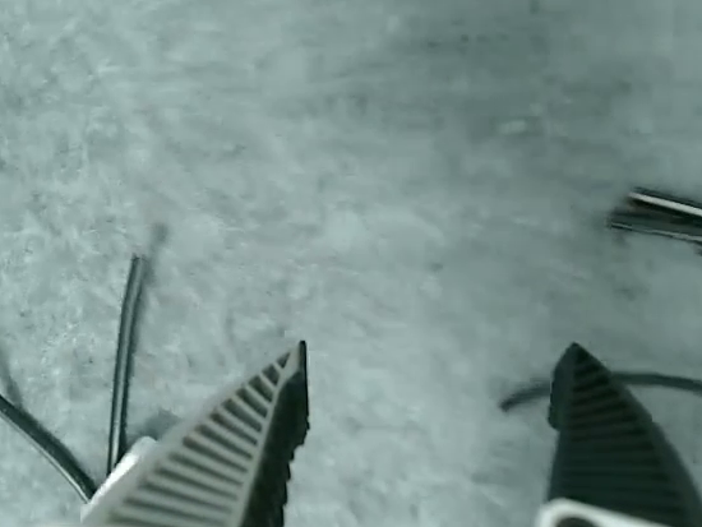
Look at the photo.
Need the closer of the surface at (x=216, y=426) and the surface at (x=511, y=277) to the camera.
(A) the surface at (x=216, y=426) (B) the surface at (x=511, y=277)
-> A
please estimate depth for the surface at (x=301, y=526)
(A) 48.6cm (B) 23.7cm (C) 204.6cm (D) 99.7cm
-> B
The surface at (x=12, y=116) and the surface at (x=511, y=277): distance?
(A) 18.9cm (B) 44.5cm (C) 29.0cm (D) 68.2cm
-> A
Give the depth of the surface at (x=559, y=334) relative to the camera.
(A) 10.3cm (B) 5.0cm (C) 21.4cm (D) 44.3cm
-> C
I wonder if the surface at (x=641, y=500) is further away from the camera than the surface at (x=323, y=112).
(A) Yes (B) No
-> B
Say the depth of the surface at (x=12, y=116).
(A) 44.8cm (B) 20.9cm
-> B
